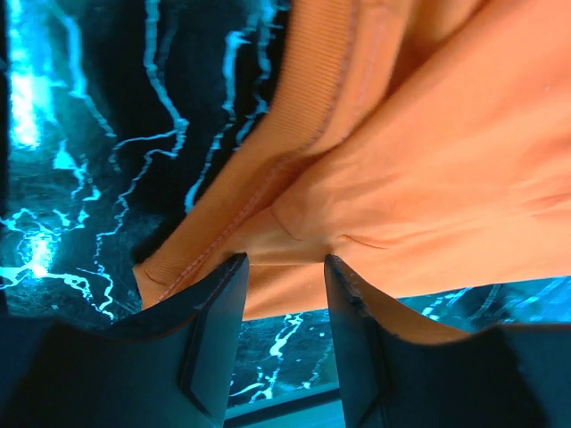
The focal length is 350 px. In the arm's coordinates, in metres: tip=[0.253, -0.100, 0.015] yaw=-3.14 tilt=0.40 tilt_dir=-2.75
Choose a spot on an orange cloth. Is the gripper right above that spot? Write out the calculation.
Orange cloth: at (407, 155)
Spot straight below the gripper: (282, 262)
Error right in the image ≈ 0.050 m
Error up in the image ≈ 0.044 m
Image right, in the arm's axes = (cos(yaw), sin(yaw)) = (cos(-3.14), sin(-3.14)) = (-1.000, -0.002)
Image up, in the arm's axes = (-sin(yaw), cos(yaw)) = (0.002, -1.000)
Move = error right × image right + error up × image up = 0.050 × (-1.000, -0.002) + 0.044 × (0.002, -1.000) = (-0.050, -0.044) m
New position = tip + move = (0.253, -0.100) + (-0.050, -0.044) = (0.203, -0.144) m
Distance to move = √((-0.050)² + (-0.044)²) = 0.067 m
Lined up (within 0.02 m)? 0.067 ≥ 0.02, so no
